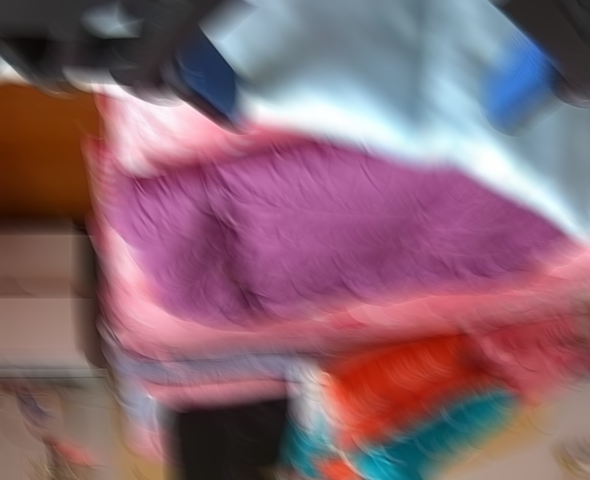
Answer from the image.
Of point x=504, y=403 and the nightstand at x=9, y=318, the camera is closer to the nightstand at x=9, y=318.
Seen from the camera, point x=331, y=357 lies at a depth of 1.23 meters.
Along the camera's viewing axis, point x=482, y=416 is 1.29 meters out.
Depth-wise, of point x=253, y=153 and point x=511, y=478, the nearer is point x=253, y=153.
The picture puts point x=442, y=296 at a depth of 0.97 meters.
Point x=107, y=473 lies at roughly 1.38 meters from the camera.
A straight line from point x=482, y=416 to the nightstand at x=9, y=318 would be 1.38 meters long.
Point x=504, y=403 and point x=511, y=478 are 0.86 meters apart.
